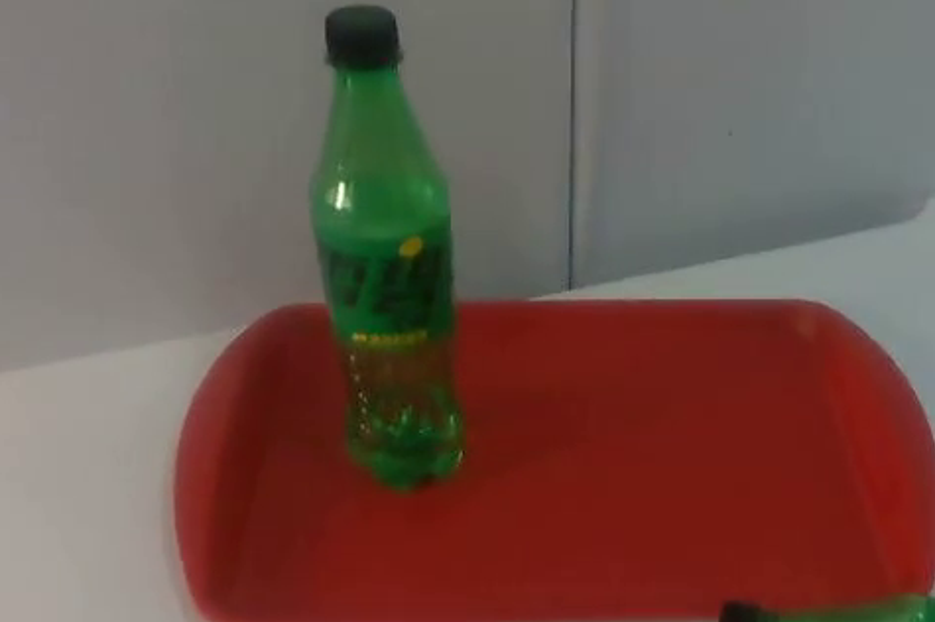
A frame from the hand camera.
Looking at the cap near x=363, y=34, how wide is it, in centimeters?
2.9 centimeters
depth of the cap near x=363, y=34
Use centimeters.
48.5 centimeters
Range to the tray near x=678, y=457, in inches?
25.5 inches
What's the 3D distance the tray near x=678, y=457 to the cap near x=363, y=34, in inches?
10.8 inches
